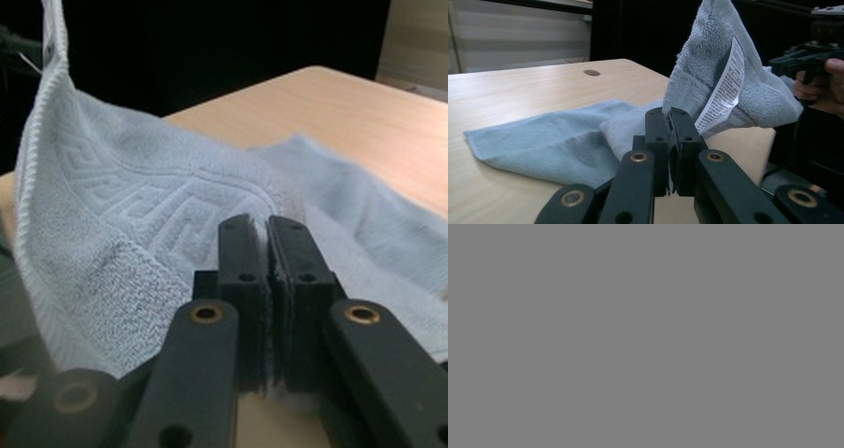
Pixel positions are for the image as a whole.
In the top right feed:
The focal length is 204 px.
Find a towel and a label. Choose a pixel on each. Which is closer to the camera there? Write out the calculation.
Towel: at (550, 140), depth ~ 33.2 cm
Label: at (723, 88), depth ~ 14.3 cm
Comparison: 14.3 < 33.2
Answer: label
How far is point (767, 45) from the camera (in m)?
1.06
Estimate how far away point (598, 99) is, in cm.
49.5
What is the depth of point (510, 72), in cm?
50.2
